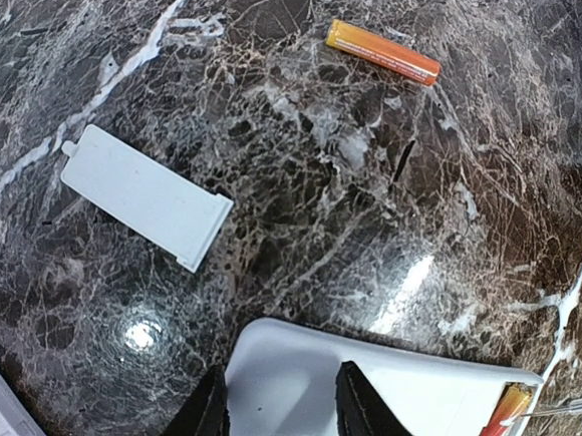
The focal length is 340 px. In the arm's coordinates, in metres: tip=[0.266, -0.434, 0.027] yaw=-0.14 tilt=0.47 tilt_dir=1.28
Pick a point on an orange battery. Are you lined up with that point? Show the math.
Orange battery: at (345, 37)
Going straight down, the gripper lands at: (282, 373)
Error right in the picture ≈ 0.025 m
Error up in the picture ≈ 0.109 m
Picture right, in the arm's axes = (cos(yaw), sin(yaw)) = (cos(-0.14), sin(-0.14)) = (0.990, -0.140)
Picture up, in the arm's axes = (-sin(yaw), cos(yaw)) = (0.140, 0.990)
Move = error right · picture right + error up · picture up = 0.025 · (0.990, -0.140) + 0.109 · (0.140, 0.990) = (0.040, 0.104) m
Goal = tip + move = (0.266, -0.434) + (0.040, 0.104) = (0.306, -0.330) m
Distance to move = √(0.040² + 0.104²) = 0.111 m
Lined up (within 0.02 m)? 0.111 ≥ 0.02, so no
